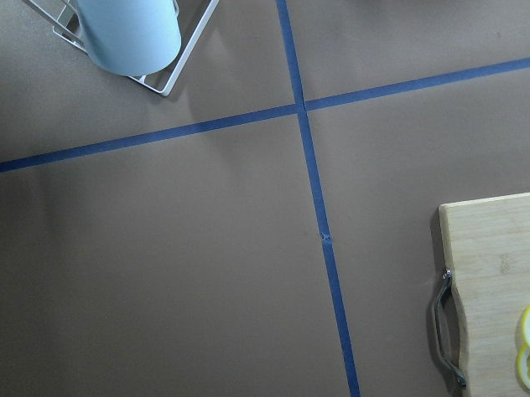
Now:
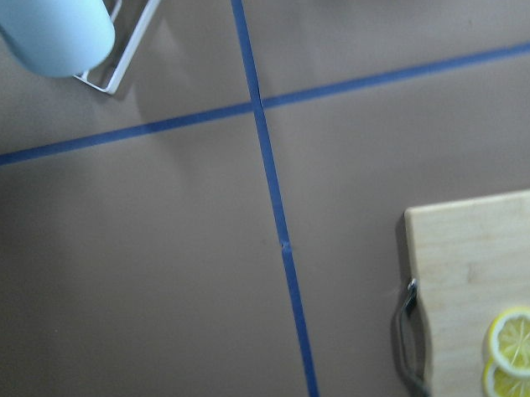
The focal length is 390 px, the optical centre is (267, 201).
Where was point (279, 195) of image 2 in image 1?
[321, 190]
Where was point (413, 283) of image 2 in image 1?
[448, 273]
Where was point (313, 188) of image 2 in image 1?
[352, 184]
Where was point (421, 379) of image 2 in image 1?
[456, 366]
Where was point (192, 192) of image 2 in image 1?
[239, 187]
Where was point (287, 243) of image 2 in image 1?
[327, 235]
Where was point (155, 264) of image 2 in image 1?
[202, 254]
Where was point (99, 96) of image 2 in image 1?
[154, 98]
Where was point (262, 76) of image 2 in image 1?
[306, 80]
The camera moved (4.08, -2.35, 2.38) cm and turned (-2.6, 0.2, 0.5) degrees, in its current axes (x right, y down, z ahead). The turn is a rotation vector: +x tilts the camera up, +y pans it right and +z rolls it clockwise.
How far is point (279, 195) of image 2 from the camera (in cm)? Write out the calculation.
Match in image 1: (321, 190)
Lens distortion: small
With the camera's turn undone = (321, 190) rotated by (2.6, -0.2, -0.5) degrees = (320, 172)
Disparity in x = 320 - 279 = 41 px
Pixels from centre = 320 - 267 = 53 px
Depth = (focal length * move right - pixels from centre * move ahead) / disparity = (390 * 4.08 - 53 * 2.38) / 41 = (1591.2 - 126.14) / 41 = 1465.06 / 41 = 35.7 cm
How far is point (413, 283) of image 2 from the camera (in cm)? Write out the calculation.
Match in image 1: (448, 273)
Lens distortion: small
With the camera's turn undone = (448, 273) rotated by (2.6, -0.2, -0.5) degrees = (446, 253)
Disparity in x = 446 - 413 = 33 px
Pixels from centre = 446 - 267 = 179 px
Depth = (focal length * move right - pixels from centre * move ahead) / disparity = (390 * 4.08 - 179 * 2.38) / 33 = (1591.2 - 426.02) / 33 = 1165.18 / 33 = 35.3 cm
